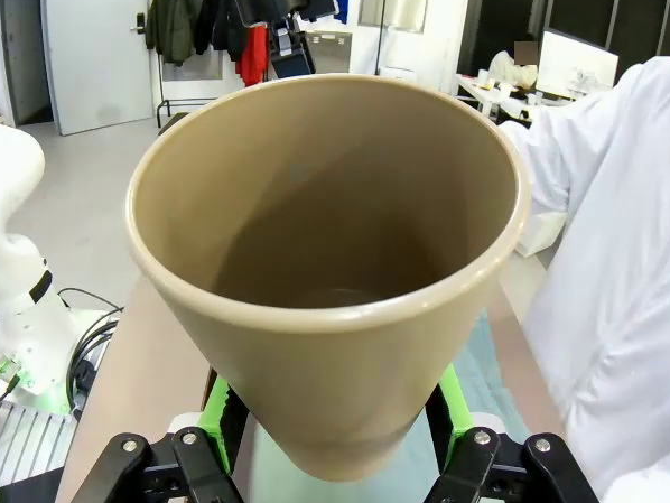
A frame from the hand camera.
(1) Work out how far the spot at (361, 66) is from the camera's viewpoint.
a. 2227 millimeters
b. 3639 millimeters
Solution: b
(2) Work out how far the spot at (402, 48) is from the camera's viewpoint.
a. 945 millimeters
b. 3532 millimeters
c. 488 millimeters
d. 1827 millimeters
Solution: b
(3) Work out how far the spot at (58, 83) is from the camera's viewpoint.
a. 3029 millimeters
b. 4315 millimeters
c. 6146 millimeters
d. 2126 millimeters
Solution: a
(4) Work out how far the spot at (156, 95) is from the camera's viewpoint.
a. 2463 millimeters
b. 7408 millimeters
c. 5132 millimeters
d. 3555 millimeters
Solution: d
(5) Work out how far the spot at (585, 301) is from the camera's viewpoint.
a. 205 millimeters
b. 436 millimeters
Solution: b
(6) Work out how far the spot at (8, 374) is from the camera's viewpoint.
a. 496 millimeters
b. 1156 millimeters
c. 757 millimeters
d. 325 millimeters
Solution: a
